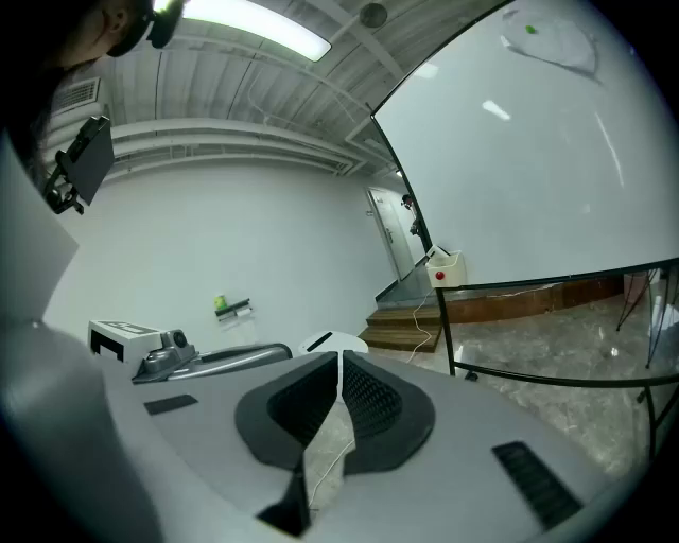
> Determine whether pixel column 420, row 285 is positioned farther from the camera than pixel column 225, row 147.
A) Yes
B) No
A
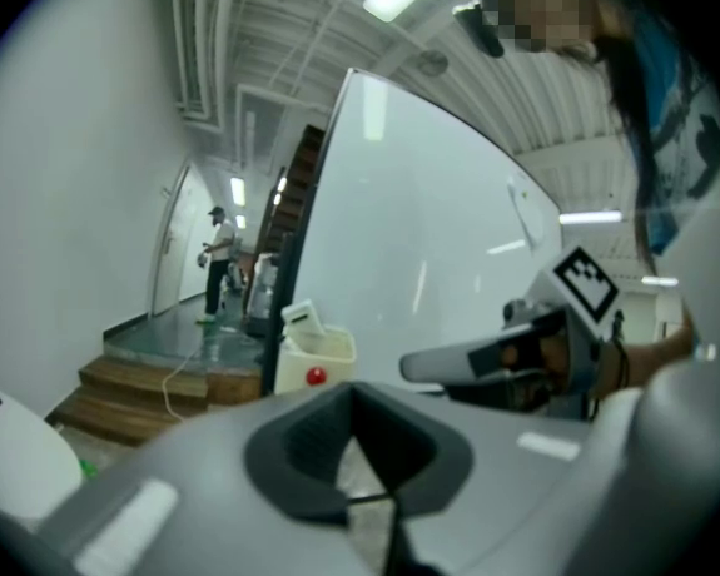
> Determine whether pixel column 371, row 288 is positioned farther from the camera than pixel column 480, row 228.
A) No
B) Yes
A
